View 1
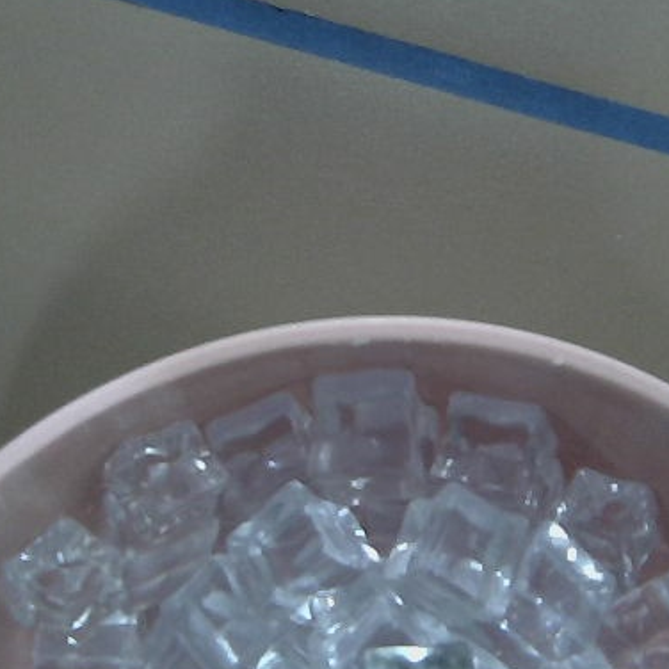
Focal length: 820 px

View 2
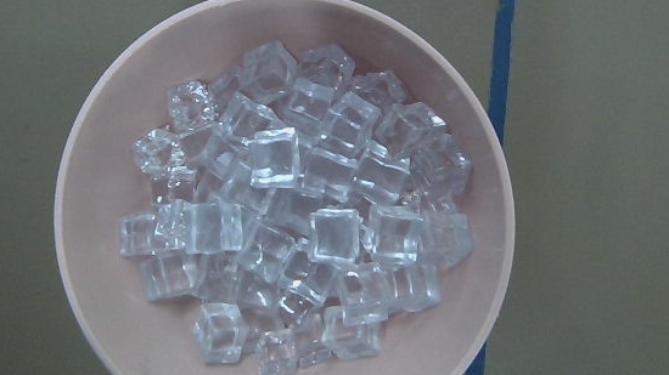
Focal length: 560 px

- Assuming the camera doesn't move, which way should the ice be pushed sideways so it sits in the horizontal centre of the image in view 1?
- Right
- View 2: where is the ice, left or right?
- Left
